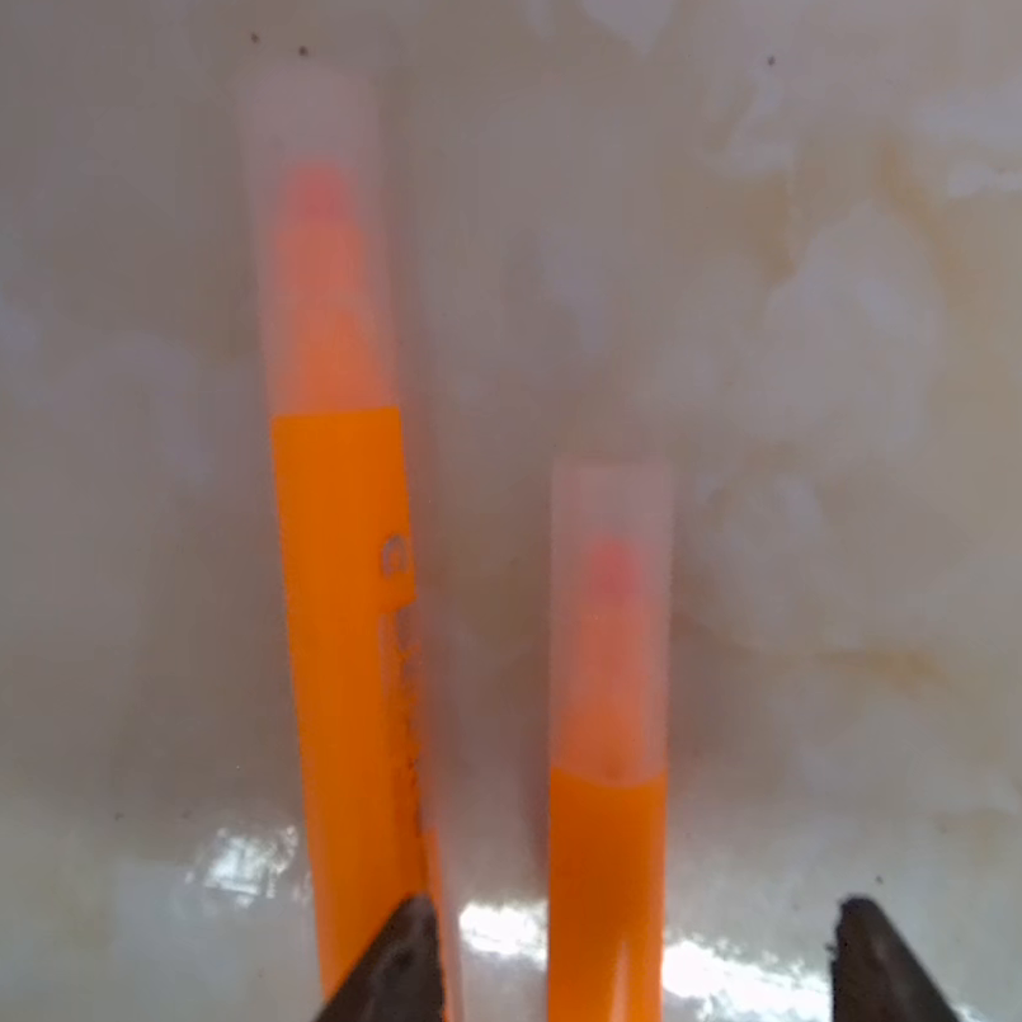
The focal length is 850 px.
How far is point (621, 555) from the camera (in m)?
0.113
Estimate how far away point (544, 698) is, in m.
0.115
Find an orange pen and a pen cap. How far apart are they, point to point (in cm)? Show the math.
Orange pen: at (311, 147), depth ≈ 10.5 cm
Pen cap: at (607, 497), depth ≈ 11.3 cm
Difference in the image plane ≈ 5.4 cm
Depth difference = 11.3 − 10.5 = 0.8 cm
Distance = √(difference in the image plane² + depth difference²) = √(5.4² + 0.8²) = 5.5 cm
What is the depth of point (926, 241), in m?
0.113
